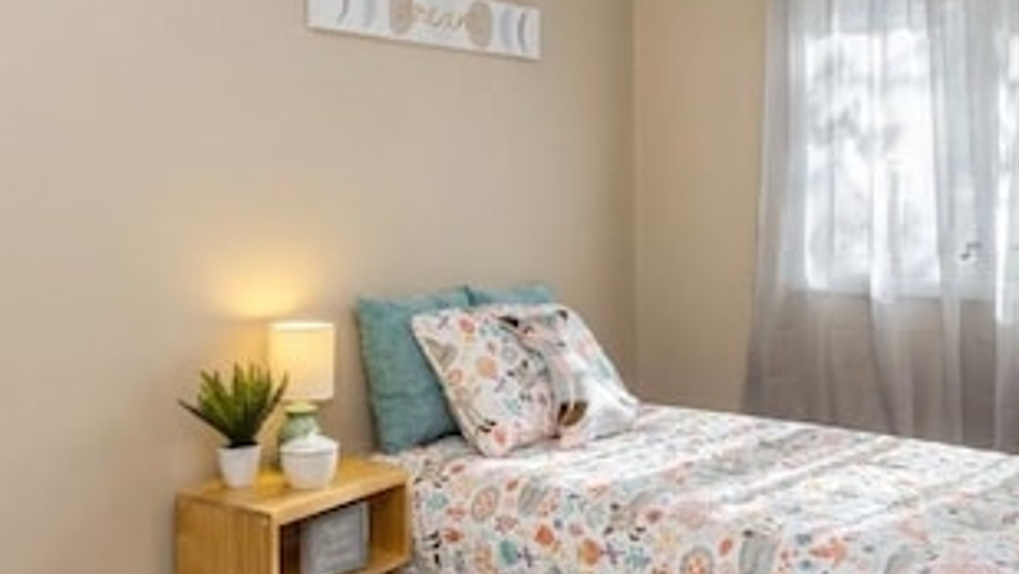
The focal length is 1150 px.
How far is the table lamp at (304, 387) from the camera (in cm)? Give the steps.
Edges: (302, 318), (302, 437)
Real span: about 28.9 cm
Span in the image = 437 - 318 = 119 px
Depth = focal length * real span / span in the image = 1150 * 28.9 / 119 = 279.3 cm
